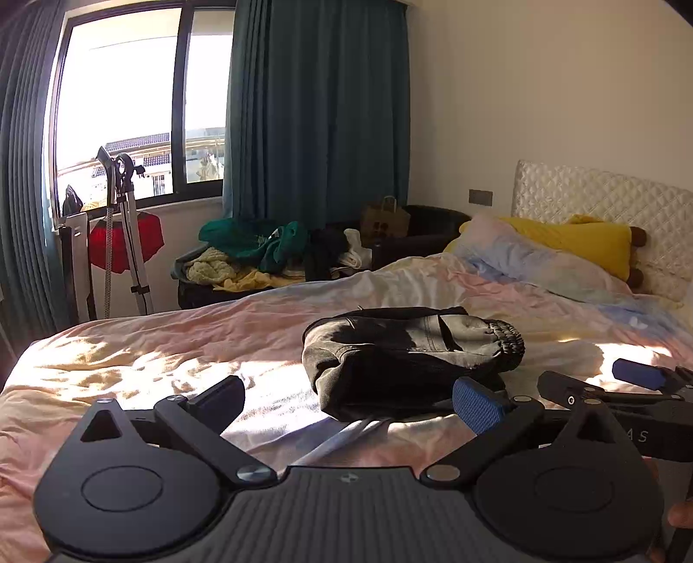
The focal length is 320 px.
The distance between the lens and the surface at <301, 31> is 57.2 inches.
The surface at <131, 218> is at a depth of 40.1 inches.
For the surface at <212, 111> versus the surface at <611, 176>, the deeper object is the surface at <212, 111>.
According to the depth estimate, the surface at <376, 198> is 85.3 inches from the camera.
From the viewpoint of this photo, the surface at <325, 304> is 31.7 inches away.
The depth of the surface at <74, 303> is 32.3 inches.
